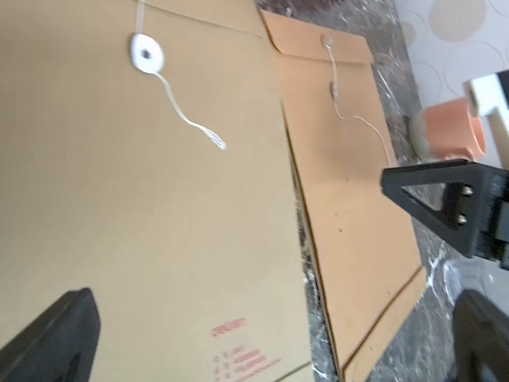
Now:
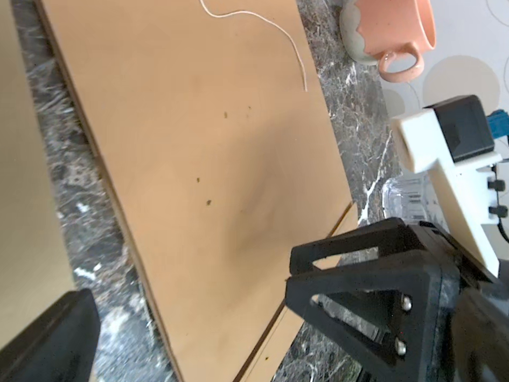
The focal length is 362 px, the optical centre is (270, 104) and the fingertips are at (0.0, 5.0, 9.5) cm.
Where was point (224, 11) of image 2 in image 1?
[345, 115]
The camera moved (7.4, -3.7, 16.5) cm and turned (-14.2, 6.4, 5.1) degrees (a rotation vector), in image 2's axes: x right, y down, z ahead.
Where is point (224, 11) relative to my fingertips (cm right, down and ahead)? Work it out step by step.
Same point in image 1: (345, 115)
Lens distortion: small
Corrected for the turn = (345, 115) rotated by (14.2, -6.4, -5.1) degrees = (301, 20)
Disparity in x = 301 − 224 = 77 px
Pixels from centre = 301 − 270 = 31 px
Depth = (focal length × move right − pixels from centre × move ahead) ÷ disparity = (362 × 7.4 − 31 × 16.5) ÷ 77 = (2678.8 − 511.5) ÷ 77 = 2167.3 ÷ 77 = 28.1 cm
Right of the camera ≈ -3.6 cm
Down from the camera ≈ -6.8 cm
From the fingertips = (right, down, depth) − fingertips = (-3.6, -6.8, 28.1) − (0.0, 5.0, 9.5) = (-3.6, -11.8, 18.6) cm
Between the fingers? no
